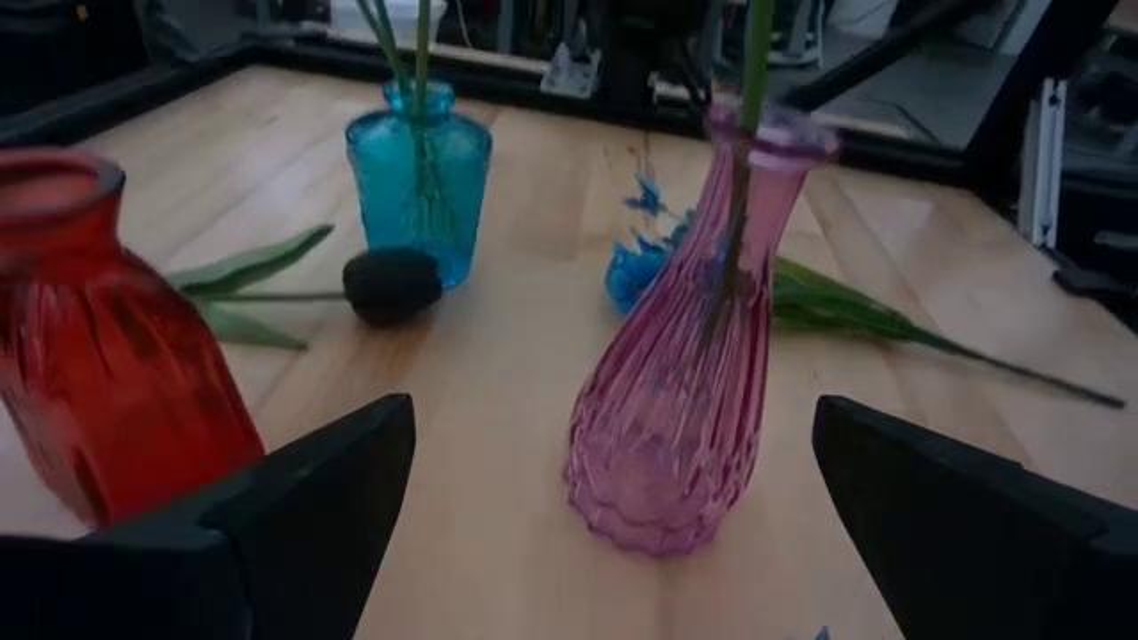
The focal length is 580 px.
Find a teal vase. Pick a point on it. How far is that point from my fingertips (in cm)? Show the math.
Where the fingertips would meet: pixel (626, 425), depth ~ 11.0 cm
Teal vase: pixel (420, 157), depth ~ 27.0 cm
Ahead = object depth - fingertip depth = 27.0 - 11.0 = 16.0 cm
Right of the fingertips ~ -8.2 cm
Down from the fingertips ~ -9.8 cm
Straight-line distance = sqrt(ahead**2 + right**2 + down**2) = sqrt(16.0**2 + (-8.2)**2 + (-9.8)**2) = 20.5 cm
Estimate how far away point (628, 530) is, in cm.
19.6
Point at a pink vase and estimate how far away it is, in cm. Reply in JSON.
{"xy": [669, 400], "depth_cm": 17.7}
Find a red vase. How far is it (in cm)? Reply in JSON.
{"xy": [128, 411], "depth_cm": 16.5}
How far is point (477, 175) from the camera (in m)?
0.289
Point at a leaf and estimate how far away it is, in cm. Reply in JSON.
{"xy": [223, 276], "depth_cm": 26.3}
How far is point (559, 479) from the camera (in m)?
0.227
